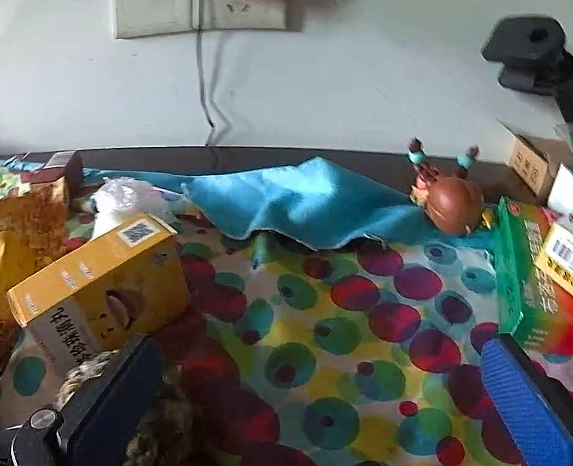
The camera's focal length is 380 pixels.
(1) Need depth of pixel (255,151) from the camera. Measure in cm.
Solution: 37.3 cm, roughly.
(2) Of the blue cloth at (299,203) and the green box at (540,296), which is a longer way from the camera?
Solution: Looks like the blue cloth.
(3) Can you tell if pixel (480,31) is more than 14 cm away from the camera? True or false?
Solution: True.
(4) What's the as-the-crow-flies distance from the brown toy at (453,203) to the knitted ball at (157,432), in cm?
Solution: 21.8 cm or so.
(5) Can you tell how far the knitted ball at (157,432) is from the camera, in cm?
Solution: Somewhere near 11.2 cm.
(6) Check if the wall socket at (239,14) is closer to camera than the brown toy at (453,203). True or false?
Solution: False.
